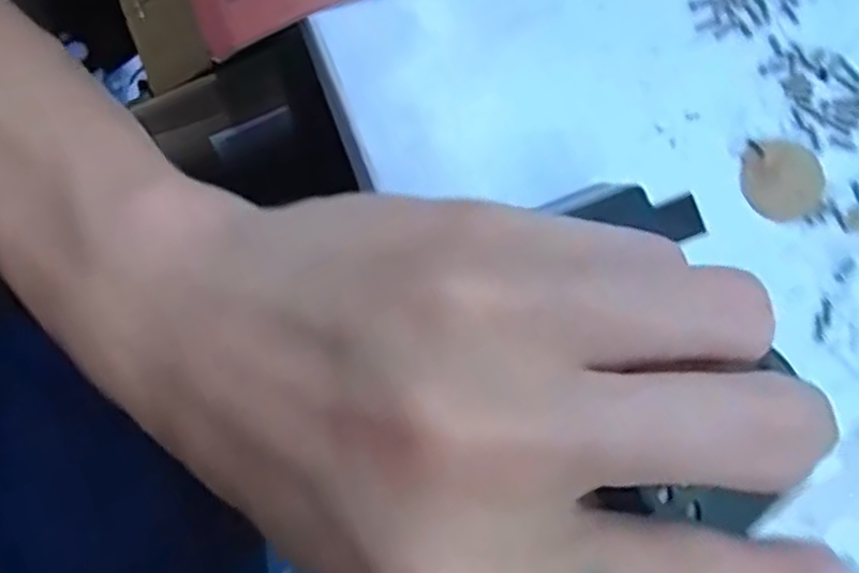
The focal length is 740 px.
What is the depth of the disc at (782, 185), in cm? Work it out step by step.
Edges: (739, 180), (825, 180)
Physical size ≈ 3.1 cm
Size in the image = 825 - 739 = 86 px
Distance = focal length × physical size / size in the image = 740 × 3.1 / 86 = 26.7 cm
